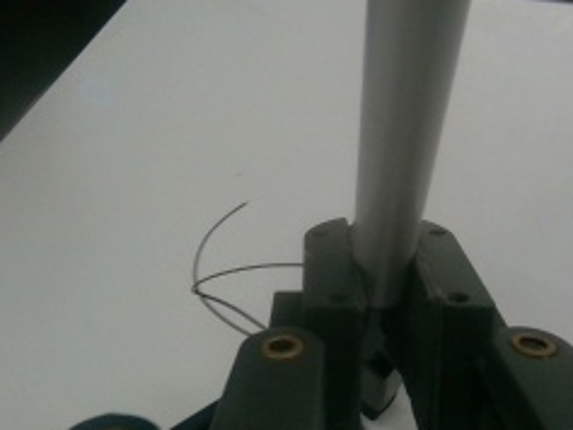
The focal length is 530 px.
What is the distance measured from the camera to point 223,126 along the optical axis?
205mm

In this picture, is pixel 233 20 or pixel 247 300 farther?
pixel 233 20

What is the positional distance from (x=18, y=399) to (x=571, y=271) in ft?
0.569

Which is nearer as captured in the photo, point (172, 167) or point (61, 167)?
point (172, 167)

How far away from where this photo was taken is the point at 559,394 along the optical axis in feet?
0.189

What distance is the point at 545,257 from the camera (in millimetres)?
123

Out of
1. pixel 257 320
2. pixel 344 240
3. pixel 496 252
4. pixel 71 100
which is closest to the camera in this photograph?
pixel 344 240

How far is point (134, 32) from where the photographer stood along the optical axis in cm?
28.0

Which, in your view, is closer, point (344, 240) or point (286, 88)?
point (344, 240)

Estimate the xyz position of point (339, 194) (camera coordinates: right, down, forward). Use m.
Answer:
(0.017, -0.006, 0.161)

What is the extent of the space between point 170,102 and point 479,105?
13.2cm

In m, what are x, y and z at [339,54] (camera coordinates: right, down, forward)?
(0.020, -0.060, 0.197)

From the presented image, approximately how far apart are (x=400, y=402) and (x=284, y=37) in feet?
0.532

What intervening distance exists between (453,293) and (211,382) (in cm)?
9.1

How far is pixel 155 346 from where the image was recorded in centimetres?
16.3

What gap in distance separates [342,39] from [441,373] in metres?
0.155

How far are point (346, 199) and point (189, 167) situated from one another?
0.229 ft

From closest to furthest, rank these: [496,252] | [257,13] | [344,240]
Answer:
1. [344,240]
2. [496,252]
3. [257,13]

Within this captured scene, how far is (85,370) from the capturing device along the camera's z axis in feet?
0.562

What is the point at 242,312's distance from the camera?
15.4cm

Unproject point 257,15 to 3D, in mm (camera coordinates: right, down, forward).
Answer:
(-12, -88, 236)

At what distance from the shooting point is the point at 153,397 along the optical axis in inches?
6.03

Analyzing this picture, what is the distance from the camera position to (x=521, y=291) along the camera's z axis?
0.121 metres
